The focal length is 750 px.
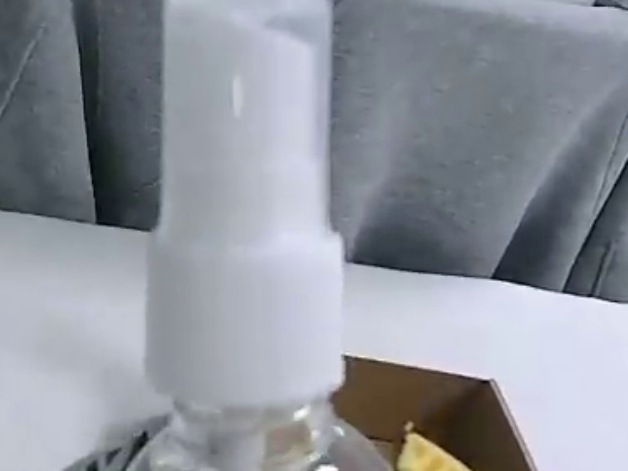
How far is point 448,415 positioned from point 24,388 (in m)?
0.221

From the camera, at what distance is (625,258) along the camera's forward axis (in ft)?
2.051

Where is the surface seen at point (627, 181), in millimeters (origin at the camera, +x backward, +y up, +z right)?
(-605, 39, 235)

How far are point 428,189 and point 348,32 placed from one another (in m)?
0.137

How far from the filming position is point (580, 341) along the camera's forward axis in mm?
527

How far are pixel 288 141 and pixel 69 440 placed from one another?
27.6 centimetres

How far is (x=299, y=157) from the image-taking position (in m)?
0.118

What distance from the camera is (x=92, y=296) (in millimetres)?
438

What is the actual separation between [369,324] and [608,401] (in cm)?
15.0

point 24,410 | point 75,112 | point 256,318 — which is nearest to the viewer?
point 256,318

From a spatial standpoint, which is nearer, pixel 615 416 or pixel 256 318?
pixel 256 318

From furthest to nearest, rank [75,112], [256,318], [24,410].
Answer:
[75,112]
[24,410]
[256,318]

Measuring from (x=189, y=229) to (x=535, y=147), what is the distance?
19.38 inches

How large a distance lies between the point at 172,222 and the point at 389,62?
42.9 centimetres

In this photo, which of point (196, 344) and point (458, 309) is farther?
point (458, 309)

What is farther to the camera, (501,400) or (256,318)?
(501,400)

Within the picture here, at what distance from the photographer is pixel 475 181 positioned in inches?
22.73

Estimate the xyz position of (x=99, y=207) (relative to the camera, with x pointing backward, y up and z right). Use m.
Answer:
(-0.573, 0.022, -0.165)

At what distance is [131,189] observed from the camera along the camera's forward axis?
22.03 inches

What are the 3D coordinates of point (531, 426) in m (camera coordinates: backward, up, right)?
(-0.437, -0.109, 0.123)

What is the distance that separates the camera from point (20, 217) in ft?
1.613

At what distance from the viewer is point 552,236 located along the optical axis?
24.17 inches

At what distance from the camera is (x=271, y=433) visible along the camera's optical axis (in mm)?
120
